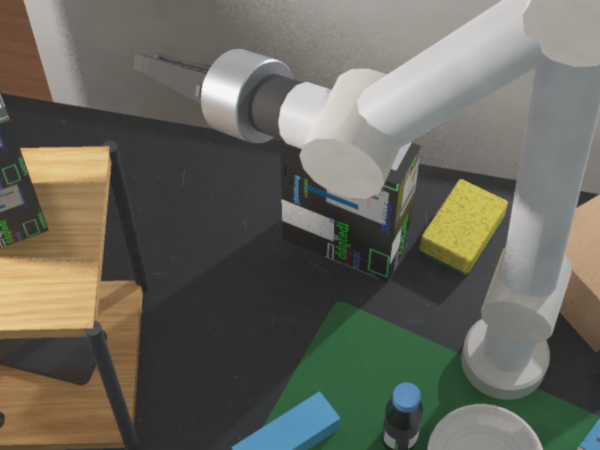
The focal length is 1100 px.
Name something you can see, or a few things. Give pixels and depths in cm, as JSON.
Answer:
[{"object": "bottle", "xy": [402, 418], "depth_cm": 122.3}, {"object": "sponge", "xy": [462, 227], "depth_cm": 143.5}]

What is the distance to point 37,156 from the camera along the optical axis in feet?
3.86

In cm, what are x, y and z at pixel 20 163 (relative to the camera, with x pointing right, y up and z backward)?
(-26.0, 5.7, -102.6)

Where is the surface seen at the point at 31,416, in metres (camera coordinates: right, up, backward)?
(-0.320, -0.228, -1.312)

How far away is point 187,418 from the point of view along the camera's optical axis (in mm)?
1328

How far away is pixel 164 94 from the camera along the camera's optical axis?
1820 millimetres

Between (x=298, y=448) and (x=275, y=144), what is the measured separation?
468 millimetres

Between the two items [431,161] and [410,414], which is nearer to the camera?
[410,414]

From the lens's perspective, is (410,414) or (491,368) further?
(491,368)

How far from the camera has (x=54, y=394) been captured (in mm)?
1328

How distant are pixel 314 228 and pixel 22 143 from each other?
17.94 inches

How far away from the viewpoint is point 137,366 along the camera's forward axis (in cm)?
136.7

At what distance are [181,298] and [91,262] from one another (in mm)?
329

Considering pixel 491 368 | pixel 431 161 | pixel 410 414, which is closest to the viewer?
pixel 410 414

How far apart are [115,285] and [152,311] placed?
5.8 cm

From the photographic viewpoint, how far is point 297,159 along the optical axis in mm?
1307

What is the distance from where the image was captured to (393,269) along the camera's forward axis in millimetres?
1433

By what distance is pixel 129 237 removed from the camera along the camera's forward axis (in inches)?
51.89
